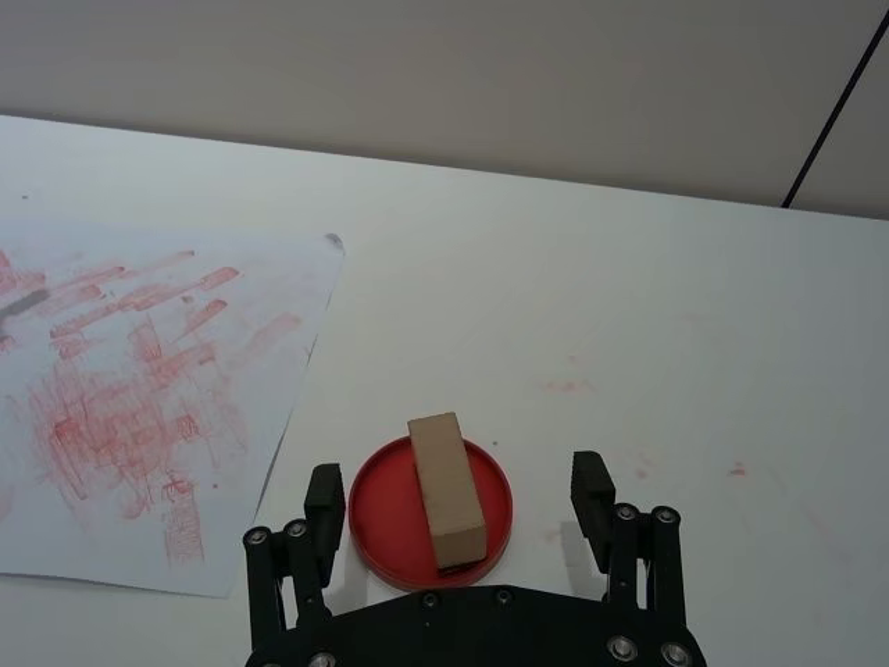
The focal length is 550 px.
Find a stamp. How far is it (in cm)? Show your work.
Position in the image: (445, 487)
Edge pixels: (432, 415), (465, 564)
Span in the image = √((465 − 432)² + (564 − 415)²) = 153 px
Physical span ≈ 5.5 cm
Distance from the camera = focal length × physical span / span in the image = 550 × 5.5 / 153 = 19.8 cm
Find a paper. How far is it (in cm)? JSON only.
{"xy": [127, 391], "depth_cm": 25.3}
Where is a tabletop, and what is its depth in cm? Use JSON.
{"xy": [570, 388], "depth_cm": 26.8}
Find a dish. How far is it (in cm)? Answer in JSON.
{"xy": [372, 519], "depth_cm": 20.9}
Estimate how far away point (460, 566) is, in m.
0.199
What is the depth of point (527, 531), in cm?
21.7
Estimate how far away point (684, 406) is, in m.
0.263
